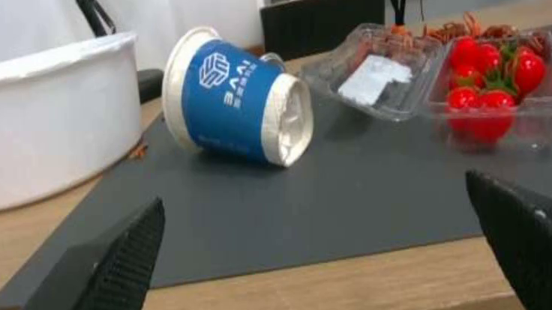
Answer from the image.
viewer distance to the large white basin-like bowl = 31.2 centimetres
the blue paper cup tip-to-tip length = 13.0 centimetres
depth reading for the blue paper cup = 29.3 centimetres
